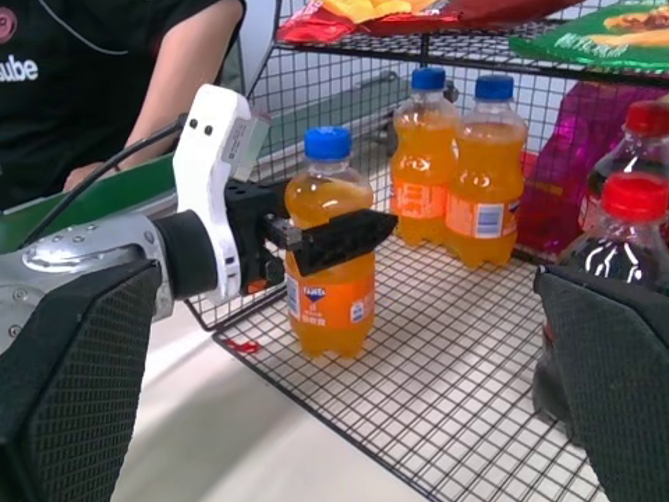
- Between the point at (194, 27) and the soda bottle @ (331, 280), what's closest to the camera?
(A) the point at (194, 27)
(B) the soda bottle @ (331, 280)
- B
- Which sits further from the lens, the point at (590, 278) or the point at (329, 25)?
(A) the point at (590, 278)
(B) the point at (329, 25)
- B
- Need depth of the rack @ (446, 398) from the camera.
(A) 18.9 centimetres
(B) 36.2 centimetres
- B
